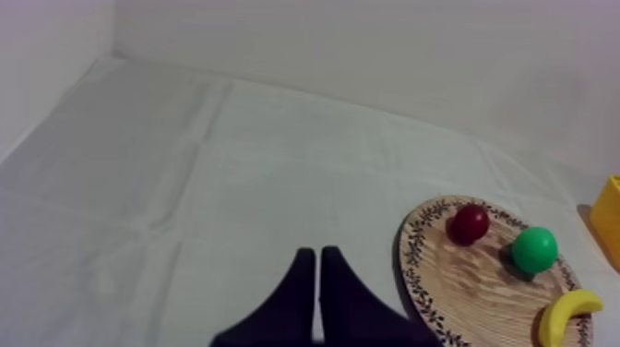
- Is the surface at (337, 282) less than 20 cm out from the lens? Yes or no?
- Yes.
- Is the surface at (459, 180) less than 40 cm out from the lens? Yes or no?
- No.
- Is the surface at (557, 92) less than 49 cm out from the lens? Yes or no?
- No.
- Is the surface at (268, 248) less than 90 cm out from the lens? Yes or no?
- Yes.
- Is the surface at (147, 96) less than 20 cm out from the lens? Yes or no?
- No.
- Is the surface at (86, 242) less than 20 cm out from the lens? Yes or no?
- No.
